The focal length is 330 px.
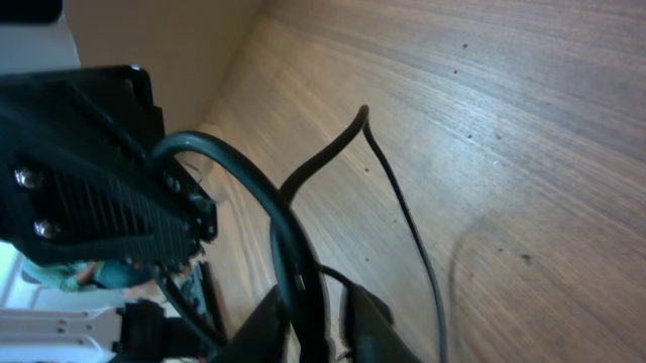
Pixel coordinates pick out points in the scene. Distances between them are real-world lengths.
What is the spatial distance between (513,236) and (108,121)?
28.6cm

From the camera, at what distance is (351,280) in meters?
0.37

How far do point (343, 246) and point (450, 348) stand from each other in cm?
15.8

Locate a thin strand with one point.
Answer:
(405, 218)

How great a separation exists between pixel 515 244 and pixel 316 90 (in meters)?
0.37

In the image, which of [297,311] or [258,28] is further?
[258,28]

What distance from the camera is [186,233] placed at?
10.0 centimetres

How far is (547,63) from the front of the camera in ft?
0.93

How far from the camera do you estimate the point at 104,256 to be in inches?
4.54

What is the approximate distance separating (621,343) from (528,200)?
0.11 m

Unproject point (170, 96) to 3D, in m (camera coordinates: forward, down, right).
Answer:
(0.820, -0.213, -0.376)

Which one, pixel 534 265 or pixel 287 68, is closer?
pixel 534 265

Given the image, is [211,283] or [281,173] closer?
[281,173]

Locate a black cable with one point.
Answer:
[293, 251]

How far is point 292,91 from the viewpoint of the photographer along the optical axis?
58.1cm

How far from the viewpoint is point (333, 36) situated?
533 millimetres

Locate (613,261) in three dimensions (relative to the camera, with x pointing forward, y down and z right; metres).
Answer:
(0.218, 0.055, 0.198)

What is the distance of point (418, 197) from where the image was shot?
1.115 ft

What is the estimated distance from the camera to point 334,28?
0.54 m
